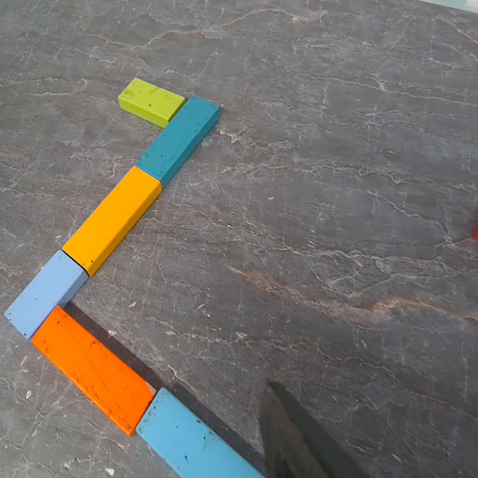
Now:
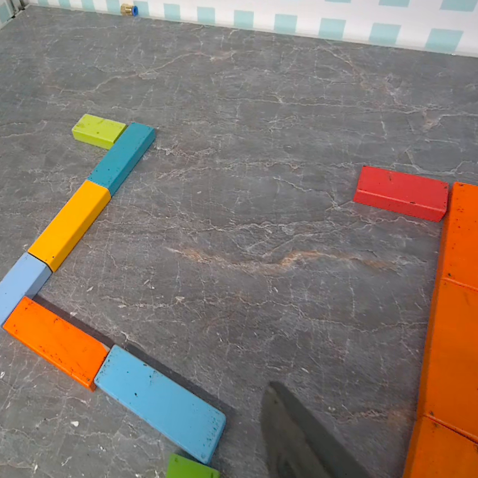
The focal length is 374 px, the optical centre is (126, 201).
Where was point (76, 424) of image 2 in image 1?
[111, 472]
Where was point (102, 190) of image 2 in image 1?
[154, 181]
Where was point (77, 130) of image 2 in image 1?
[125, 98]
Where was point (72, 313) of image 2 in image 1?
[111, 332]
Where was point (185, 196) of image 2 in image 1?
[252, 201]
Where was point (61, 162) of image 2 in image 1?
[102, 135]
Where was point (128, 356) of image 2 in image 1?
[178, 406]
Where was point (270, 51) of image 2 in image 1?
[371, 16]
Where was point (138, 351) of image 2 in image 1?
[188, 395]
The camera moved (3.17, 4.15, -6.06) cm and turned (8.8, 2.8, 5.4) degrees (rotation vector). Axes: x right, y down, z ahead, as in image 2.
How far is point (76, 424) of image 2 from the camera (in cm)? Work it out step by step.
Match in image 1: (111, 472)
Lens distortion: small, but non-square pixels can throw off triangulation
Depth ~ 26.1 cm
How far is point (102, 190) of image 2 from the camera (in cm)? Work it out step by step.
Match in image 1: (154, 181)
Lens distortion: small
With the camera's turn undone = (154, 181) rotated by (-8.8, -2.8, -5.4) degrees = (136, 237)
Parallax in y = 237 - 190 = 47 px
Pixels from centre = 237 - 201 = 36 px
Depth = (focal length * move down - pixels from centre * move ahead) / parallax = (374 * 4.15 - 36 * (-6.06)) / 47 = (1552.1 - (-218.16)) / 47 = 1770.26 / 47 = 37.7 cm
